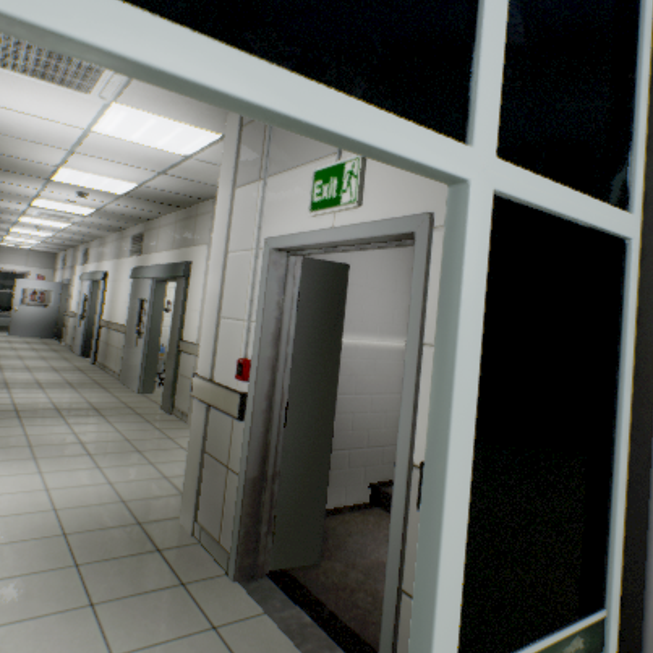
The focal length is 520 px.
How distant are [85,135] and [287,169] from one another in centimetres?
312

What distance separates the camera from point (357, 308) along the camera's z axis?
4.81 m

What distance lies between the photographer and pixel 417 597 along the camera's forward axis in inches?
42.5

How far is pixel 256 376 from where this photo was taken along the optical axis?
339cm

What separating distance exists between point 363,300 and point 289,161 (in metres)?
1.85

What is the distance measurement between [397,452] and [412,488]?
151 millimetres

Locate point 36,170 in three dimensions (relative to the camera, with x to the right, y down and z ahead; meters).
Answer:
(-3.90, -2.14, 7.12)

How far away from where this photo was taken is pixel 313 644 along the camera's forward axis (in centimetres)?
285

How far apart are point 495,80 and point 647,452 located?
107cm

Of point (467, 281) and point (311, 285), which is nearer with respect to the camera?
point (467, 281)

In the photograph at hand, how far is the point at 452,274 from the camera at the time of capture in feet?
3.44

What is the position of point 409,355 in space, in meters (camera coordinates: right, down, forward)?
(0.36, 0.12, 2.21)

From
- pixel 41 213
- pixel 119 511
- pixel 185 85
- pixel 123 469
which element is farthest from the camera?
pixel 41 213

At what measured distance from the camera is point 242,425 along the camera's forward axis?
355cm

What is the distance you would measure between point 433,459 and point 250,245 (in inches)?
112

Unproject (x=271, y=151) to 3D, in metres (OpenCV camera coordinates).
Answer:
(-0.37, -1.22, 3.53)

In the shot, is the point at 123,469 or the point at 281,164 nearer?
the point at 281,164

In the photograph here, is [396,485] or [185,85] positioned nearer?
[185,85]

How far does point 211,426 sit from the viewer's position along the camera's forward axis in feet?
13.1

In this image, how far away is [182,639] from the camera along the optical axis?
282cm

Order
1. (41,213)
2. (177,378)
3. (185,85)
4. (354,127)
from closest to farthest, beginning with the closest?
(185,85)
(354,127)
(177,378)
(41,213)

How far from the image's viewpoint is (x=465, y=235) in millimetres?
1026

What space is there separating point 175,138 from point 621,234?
4610mm
